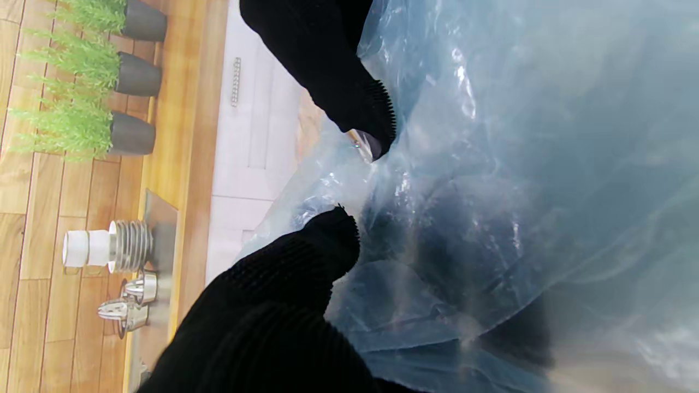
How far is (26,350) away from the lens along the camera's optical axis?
0.335 m

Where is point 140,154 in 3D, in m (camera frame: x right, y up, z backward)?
(-0.269, 0.069, -0.397)

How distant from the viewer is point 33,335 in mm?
339

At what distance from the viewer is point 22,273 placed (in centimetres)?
33.5

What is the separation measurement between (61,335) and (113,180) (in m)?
0.195

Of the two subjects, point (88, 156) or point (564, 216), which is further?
point (88, 156)

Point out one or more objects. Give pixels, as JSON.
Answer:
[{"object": "film", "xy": [519, 180]}]

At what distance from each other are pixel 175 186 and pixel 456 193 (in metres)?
0.413

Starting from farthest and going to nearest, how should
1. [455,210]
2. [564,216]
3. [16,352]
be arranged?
[16,352], [455,210], [564,216]

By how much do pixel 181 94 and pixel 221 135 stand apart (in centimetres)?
7.7

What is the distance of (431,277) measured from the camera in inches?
4.56

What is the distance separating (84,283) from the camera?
367mm

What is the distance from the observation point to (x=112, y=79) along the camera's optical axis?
38.5 cm

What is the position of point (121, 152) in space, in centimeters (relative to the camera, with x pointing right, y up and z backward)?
(-28.6, 7.1, -38.5)

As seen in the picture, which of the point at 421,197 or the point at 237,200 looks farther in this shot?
the point at 237,200

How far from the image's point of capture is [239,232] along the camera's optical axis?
0.465 metres

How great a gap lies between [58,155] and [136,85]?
13.0cm

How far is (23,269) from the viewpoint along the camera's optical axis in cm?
33.5
